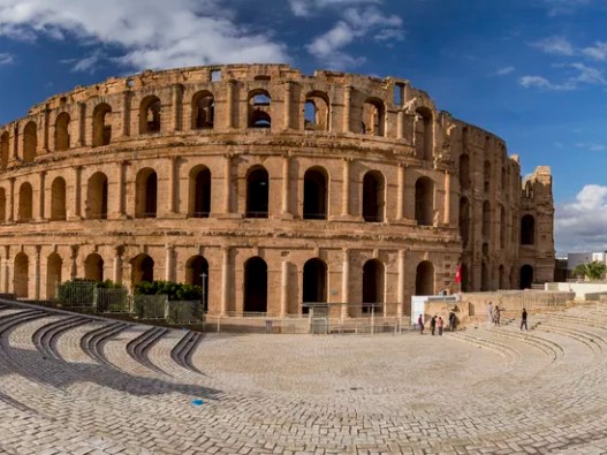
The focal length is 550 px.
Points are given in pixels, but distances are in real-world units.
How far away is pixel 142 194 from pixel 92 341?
47.7 ft

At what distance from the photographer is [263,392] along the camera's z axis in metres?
13.0

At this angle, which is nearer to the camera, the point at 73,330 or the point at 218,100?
the point at 73,330

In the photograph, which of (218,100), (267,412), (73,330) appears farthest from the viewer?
(218,100)

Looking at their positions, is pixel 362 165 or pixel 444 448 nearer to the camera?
pixel 444 448

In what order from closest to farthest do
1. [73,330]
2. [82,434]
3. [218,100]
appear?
[82,434], [73,330], [218,100]

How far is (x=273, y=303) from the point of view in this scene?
29.3 m

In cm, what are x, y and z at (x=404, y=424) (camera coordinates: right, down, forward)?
(182, 354, 991)

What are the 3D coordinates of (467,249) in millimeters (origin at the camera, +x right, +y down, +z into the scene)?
(11179, 1484, 37894)

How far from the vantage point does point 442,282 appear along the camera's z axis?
32826mm

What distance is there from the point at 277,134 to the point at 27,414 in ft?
76.0

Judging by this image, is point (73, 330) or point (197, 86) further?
point (197, 86)

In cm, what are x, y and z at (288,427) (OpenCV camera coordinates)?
(-26, 345, 943)

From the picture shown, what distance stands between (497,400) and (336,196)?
19192mm

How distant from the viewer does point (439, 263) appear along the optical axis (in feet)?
108

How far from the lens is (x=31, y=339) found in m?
16.2

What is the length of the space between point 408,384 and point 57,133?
28.8m

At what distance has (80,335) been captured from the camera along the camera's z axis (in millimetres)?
18491

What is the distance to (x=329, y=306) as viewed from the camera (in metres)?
28.9

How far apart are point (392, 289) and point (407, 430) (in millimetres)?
21625

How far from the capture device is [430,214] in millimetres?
33240

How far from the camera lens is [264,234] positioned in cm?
2937

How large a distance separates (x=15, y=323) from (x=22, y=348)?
4382 mm
